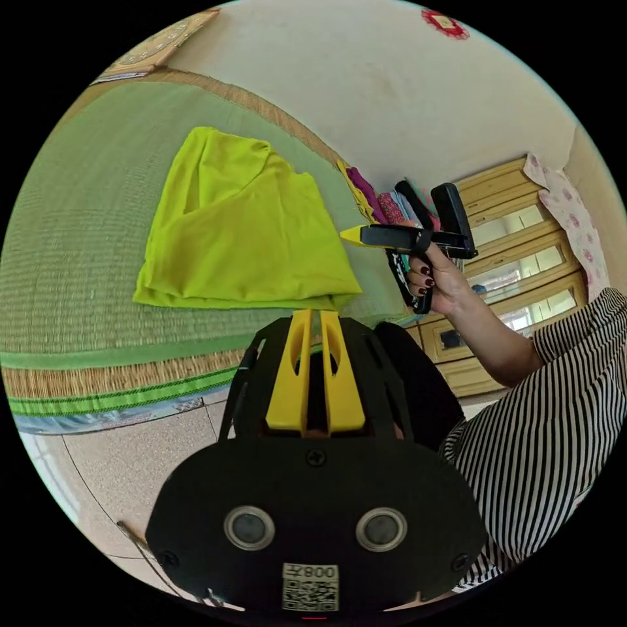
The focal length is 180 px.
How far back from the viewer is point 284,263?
0.24 meters

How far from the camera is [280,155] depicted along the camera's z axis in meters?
0.38

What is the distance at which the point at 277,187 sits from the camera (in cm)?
27.1

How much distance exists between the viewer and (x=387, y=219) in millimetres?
1048

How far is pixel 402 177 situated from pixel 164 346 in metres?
1.66

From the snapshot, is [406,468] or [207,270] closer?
[406,468]

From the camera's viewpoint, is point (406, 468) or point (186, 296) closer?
point (406, 468)

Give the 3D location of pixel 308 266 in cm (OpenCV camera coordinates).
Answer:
(-1.1, -7.9, 27.4)

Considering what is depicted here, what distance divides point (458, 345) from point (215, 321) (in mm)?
1753

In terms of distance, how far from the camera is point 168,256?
120 millimetres

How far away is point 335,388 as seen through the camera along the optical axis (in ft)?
0.24

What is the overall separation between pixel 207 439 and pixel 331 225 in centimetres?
81.7

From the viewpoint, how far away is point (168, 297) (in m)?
0.14

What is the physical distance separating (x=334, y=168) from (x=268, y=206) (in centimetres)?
69.1

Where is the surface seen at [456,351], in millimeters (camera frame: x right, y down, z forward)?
(1207, 285, 1282)

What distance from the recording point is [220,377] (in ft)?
0.53

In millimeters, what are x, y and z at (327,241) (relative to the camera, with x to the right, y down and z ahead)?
(21, -139, 318)

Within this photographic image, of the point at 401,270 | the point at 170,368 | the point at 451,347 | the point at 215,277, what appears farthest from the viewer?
the point at 451,347

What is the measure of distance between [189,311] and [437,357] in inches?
69.44

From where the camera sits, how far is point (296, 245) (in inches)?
10.63

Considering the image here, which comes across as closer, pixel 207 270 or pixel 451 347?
pixel 207 270

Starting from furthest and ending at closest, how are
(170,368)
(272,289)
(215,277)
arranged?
(272,289) > (215,277) > (170,368)

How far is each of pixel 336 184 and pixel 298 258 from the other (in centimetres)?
55.9
